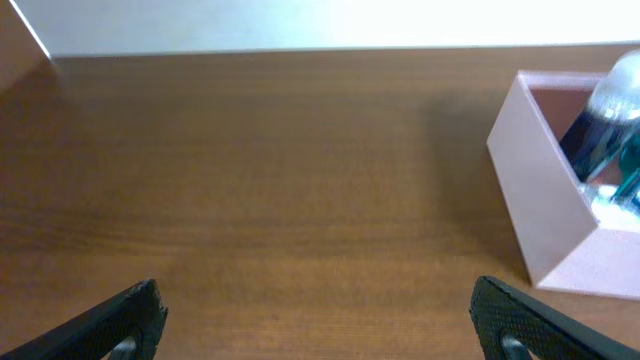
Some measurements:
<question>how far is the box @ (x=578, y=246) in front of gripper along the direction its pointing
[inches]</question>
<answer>Around 4.3 in.</answer>
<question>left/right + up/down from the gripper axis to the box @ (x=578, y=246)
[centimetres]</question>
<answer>Right: 17.8 cm, down: 6.7 cm.</answer>
